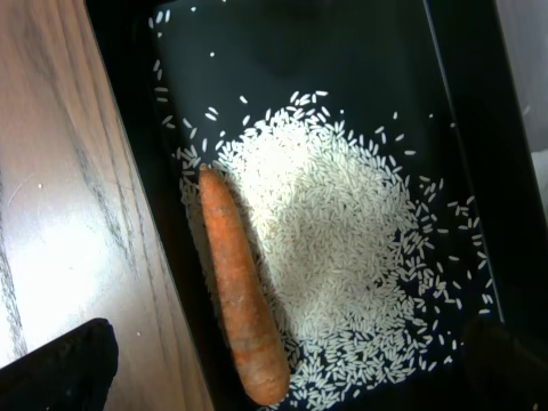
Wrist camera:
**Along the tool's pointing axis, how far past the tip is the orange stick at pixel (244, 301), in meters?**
0.078

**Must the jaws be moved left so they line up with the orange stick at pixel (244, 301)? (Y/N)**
Y

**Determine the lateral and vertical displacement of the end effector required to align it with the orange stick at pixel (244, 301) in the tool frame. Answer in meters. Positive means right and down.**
(-0.021, 0.055)

